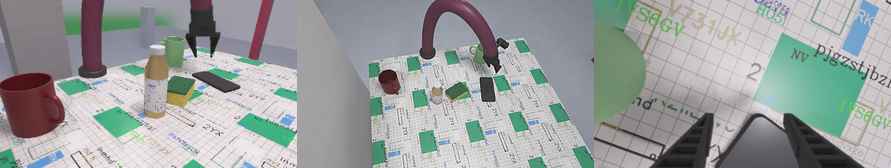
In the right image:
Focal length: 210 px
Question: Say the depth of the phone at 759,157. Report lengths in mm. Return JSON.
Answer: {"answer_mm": 191}

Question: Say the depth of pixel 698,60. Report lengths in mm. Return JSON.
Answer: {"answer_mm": 181}

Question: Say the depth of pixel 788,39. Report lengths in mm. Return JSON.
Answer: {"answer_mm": 192}

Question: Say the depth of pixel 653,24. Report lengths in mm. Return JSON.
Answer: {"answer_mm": 172}

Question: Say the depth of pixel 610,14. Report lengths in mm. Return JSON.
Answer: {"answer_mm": 165}

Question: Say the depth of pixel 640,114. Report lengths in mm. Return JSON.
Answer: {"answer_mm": 178}

